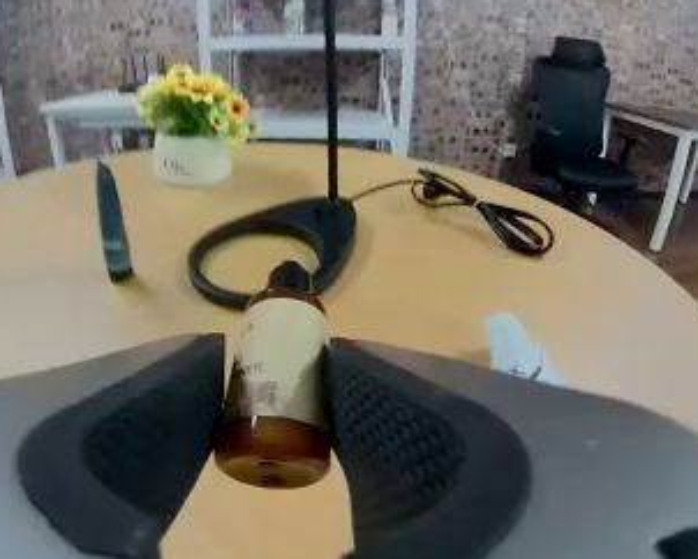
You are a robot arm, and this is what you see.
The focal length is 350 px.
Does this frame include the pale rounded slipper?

Nope

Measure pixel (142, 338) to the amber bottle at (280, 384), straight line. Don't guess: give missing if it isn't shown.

Measured point to point, pixel (142, 338) and the amber bottle at (280, 384) are 19.1 cm apart.

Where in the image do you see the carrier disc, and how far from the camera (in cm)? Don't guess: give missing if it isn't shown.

missing

